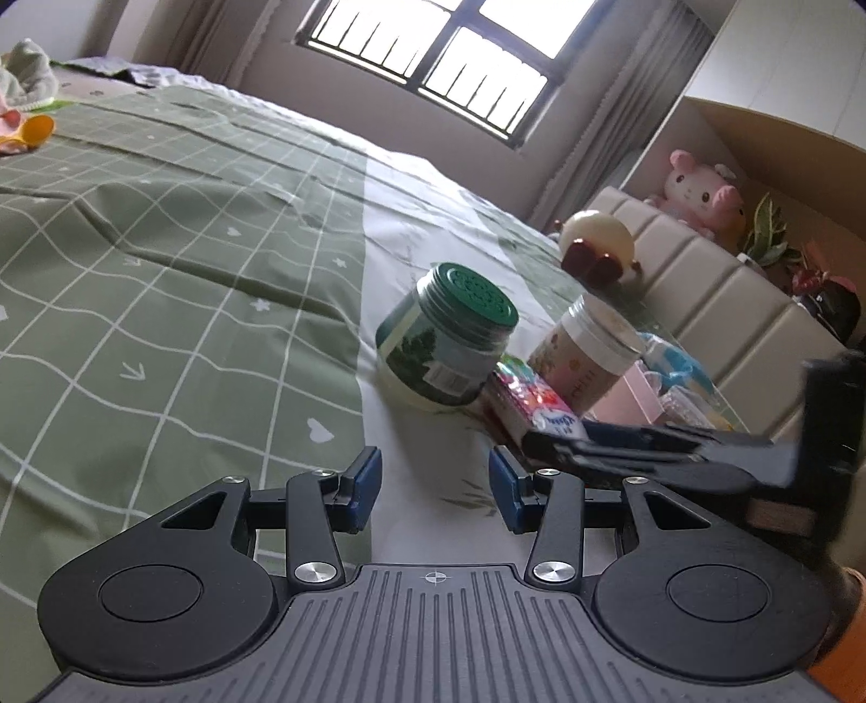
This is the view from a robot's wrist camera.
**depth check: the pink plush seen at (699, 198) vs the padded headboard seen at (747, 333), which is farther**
pink plush

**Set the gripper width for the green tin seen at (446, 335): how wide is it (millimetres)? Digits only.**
94

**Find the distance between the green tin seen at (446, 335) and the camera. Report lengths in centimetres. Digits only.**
24.2

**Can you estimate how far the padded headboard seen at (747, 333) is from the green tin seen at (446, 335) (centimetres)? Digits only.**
83.4

